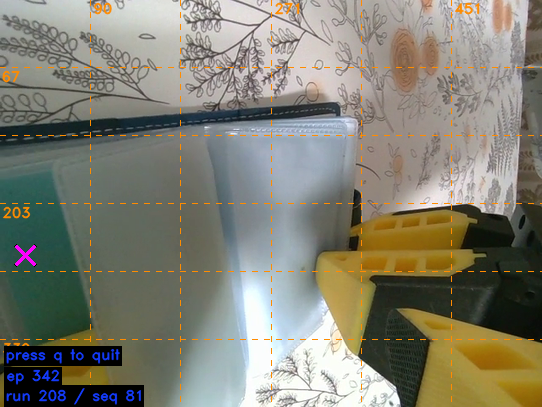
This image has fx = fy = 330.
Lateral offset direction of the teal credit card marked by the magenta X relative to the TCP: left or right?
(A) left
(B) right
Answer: (A) left
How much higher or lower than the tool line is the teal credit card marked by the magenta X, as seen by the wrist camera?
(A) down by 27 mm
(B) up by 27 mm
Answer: (B) up by 27 mm
